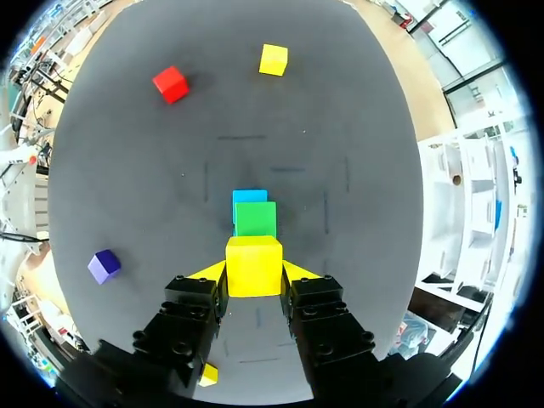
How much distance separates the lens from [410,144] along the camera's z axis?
8.10 inches

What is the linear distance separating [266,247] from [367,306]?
22.0 centimetres

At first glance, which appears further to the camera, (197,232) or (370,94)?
(370,94)

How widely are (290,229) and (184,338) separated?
5.93 inches

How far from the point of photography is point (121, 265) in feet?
0.534

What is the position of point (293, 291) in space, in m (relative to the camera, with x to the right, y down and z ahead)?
(0.015, 0.043, 0.075)

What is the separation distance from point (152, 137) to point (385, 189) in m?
0.297

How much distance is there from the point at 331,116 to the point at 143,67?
0.284m

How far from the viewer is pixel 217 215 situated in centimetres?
17.8

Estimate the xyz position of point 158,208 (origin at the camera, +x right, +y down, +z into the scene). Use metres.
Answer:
(-0.111, 0.011, 0.171)

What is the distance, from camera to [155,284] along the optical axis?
0.167m

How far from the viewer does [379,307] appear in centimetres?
19.5

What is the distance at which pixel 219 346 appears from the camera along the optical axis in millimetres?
172

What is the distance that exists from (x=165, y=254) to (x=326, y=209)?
0.185 meters

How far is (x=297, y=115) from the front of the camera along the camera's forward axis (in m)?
0.189

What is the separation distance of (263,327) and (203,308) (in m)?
0.159

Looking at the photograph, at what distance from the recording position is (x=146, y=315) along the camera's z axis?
0.536ft

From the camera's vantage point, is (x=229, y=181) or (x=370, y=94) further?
(x=370, y=94)

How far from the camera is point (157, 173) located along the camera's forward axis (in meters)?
0.172

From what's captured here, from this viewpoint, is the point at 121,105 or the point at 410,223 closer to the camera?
the point at 121,105

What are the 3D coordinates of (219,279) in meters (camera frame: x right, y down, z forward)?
(-0.022, 0.042, 0.085)
